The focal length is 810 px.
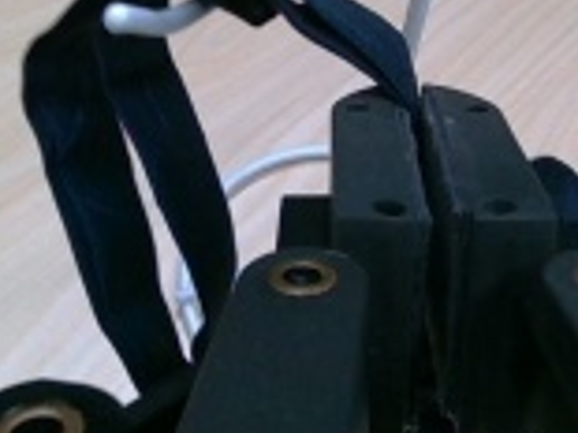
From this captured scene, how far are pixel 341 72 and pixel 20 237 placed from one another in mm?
171

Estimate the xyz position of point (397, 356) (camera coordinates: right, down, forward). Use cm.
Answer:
(1.2, 1.5, 8.7)

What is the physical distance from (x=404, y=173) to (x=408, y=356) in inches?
0.83

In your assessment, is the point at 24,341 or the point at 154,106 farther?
the point at 24,341

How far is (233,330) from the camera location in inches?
2.81

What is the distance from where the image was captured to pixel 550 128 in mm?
396

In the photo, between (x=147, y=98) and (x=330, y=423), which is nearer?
(x=330, y=423)

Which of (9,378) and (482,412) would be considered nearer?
(482,412)

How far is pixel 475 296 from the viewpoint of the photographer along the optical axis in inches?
3.32

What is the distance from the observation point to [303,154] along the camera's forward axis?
365mm

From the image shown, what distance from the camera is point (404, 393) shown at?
8.8 centimetres

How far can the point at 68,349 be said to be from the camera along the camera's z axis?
30.6 cm

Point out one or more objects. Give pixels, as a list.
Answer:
- dark navy strap [87, 158]

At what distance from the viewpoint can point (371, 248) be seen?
85 millimetres

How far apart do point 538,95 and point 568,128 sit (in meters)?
0.02

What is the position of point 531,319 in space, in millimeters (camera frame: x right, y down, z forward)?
(24, 10, 79)

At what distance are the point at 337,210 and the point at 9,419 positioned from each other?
3.8 centimetres

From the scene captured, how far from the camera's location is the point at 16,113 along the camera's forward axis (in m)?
0.37
